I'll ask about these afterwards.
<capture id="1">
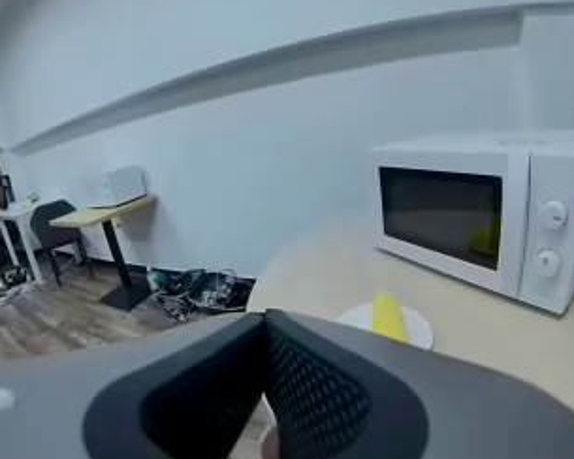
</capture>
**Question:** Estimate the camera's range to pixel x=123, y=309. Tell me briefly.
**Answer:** The camera sees pixel x=123, y=309 at a depth of 1.892 metres.

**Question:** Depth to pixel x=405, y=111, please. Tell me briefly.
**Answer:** The depth of pixel x=405, y=111 is 1.286 metres.

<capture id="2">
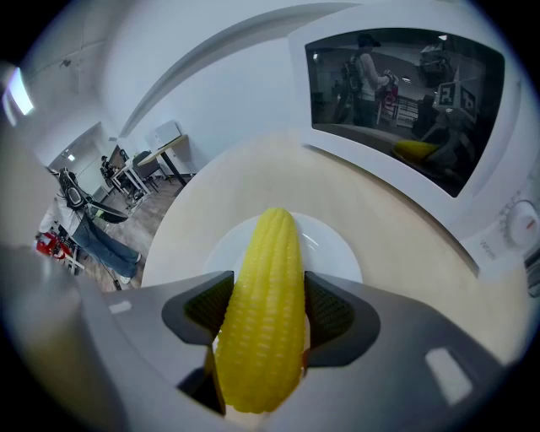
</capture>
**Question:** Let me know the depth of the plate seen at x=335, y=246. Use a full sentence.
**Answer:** The estimated depth of the plate seen at x=335, y=246 from the camera is 0.118 metres.

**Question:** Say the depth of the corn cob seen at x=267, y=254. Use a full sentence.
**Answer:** Looking through the camera, the corn cob seen at x=267, y=254 is about 0.090 metres away.

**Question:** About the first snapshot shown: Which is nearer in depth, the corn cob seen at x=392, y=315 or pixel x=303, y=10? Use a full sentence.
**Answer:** Between the corn cob seen at x=392, y=315 and pixel x=303, y=10, the lens is nearest to the corn cob seen at x=392, y=315.

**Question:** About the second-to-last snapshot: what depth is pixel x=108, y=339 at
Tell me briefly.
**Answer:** The camera's distance to pixel x=108, y=339 comes out to 1.594 metres.

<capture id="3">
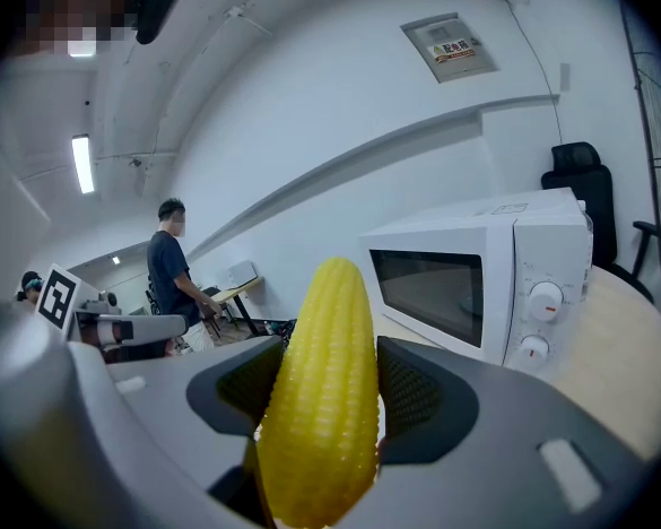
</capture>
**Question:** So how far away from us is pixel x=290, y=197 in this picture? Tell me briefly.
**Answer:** Along the camera's viewing axis, pixel x=290, y=197 is 1.485 metres out.

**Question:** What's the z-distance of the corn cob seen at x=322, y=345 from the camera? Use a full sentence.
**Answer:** Measured from the camera, the corn cob seen at x=322, y=345 is 0.076 metres away.

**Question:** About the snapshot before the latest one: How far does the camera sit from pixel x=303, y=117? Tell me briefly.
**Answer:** The camera depth at pixel x=303, y=117 is 0.233 metres.

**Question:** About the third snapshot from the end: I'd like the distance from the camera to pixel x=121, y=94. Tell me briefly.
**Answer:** Pixel x=121, y=94 lies at roughly 1.646 metres from the camera.

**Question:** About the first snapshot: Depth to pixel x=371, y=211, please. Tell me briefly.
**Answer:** The depth of pixel x=371, y=211 is 0.669 metres.

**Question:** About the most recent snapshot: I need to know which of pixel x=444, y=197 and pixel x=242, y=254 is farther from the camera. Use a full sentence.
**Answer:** Out of pixel x=444, y=197 and pixel x=242, y=254, the one further from the camera is pixel x=242, y=254.

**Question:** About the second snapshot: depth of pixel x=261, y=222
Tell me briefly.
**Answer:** Pixel x=261, y=222 lies at roughly 0.116 metres from the camera.

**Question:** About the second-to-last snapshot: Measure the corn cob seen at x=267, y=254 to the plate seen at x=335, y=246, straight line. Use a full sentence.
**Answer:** The estimated distance from the plate seen at x=335, y=246 to the corn cob seen at x=267, y=254 is 0.073 metres.

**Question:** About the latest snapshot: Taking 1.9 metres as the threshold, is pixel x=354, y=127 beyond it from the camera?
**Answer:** no

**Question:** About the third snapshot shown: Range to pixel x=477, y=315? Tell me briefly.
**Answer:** The camera sees pixel x=477, y=315 at a depth of 0.204 metres.

